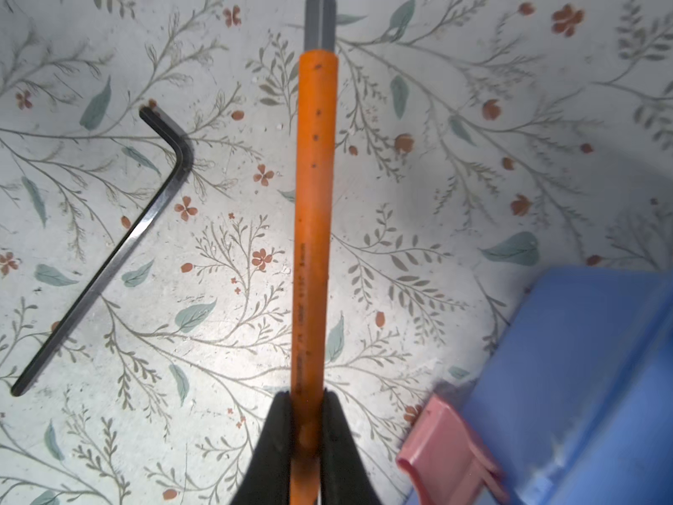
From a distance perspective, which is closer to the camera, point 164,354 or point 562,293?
point 562,293

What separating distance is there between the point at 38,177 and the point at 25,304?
0.083m

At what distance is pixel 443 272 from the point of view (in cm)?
18.3

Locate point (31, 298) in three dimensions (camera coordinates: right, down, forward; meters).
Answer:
(-0.211, 0.030, 0.175)

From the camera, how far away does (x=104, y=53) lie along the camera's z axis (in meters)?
0.165

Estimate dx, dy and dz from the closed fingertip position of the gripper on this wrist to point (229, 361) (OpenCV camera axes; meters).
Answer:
(-0.061, 0.019, 0.088)

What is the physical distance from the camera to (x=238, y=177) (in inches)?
6.85

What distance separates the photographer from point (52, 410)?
7.13 inches

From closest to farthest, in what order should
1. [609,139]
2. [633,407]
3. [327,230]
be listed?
[327,230]
[633,407]
[609,139]

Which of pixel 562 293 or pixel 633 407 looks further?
pixel 562 293

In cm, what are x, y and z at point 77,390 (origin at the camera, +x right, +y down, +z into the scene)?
(-18.1, 9.0, 18.1)

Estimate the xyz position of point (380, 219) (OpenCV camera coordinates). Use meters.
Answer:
(0.026, -0.019, 0.179)

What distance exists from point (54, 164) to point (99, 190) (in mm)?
36

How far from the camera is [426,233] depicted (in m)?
0.181

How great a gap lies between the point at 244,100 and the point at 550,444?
0.716ft

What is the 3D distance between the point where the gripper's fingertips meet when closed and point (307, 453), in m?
0.013

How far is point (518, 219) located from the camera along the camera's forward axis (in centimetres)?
18.2

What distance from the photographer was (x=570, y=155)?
18.0 centimetres

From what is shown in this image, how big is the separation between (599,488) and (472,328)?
82 millimetres

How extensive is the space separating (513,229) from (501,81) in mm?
82

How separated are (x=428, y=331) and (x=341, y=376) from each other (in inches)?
2.42

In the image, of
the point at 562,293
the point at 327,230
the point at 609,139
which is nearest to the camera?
the point at 327,230

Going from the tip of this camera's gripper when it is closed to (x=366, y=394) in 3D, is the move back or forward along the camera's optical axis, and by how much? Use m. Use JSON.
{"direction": "forward", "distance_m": 0.093}

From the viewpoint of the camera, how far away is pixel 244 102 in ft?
0.560

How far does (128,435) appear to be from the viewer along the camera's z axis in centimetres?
18.4

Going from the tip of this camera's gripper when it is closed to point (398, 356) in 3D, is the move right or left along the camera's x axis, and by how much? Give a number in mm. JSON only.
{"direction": "right", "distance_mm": 50}
